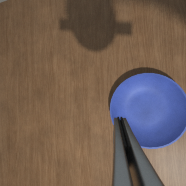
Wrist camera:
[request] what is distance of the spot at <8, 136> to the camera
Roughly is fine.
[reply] 435 mm.
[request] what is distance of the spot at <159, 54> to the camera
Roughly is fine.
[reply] 300 mm.
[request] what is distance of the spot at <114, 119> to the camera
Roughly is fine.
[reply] 96 mm.
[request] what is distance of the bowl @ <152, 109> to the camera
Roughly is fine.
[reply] 297 mm.
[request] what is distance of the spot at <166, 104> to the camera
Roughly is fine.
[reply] 289 mm.
